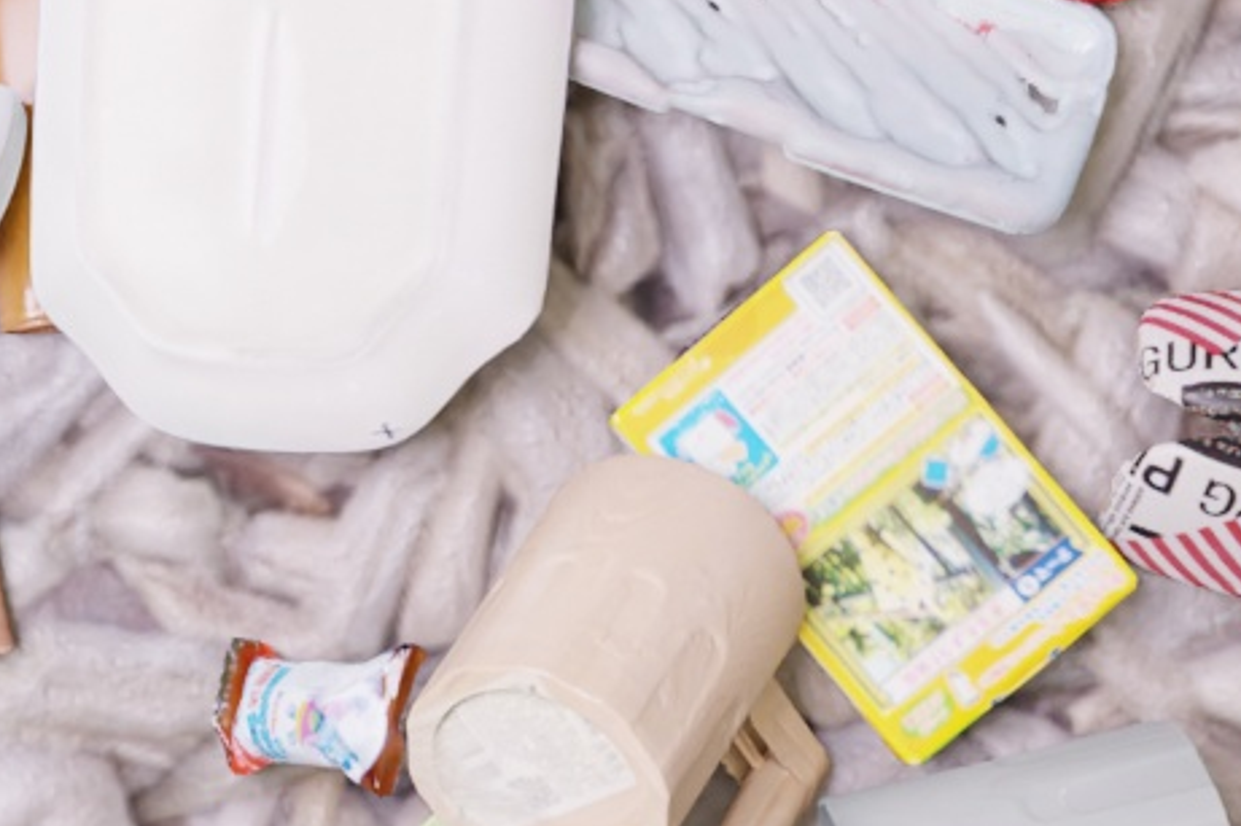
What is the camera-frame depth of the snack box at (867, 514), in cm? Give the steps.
Opposite edges: (722, 318), (1032, 679)
True span parallel to the image plane ≈ 14.2 cm
Apparent span = √((1032 − 722)² + (679 − 318)²) = 476 px
Focal length ≈ 2470 px
Depth = focal length × true span / apparent span = 2470 × 14.2 / 476 = 73.7 cm
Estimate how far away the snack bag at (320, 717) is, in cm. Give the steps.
Opposite edges: (216, 717), (404, 717)
True span parallel to the image plane ≈ 5.6 cm
Apparent span = 404 − 216 = 188 px
Depth = focal length × true span / apparent span = 2470 × 5.6 / 188 = 73.6 cm
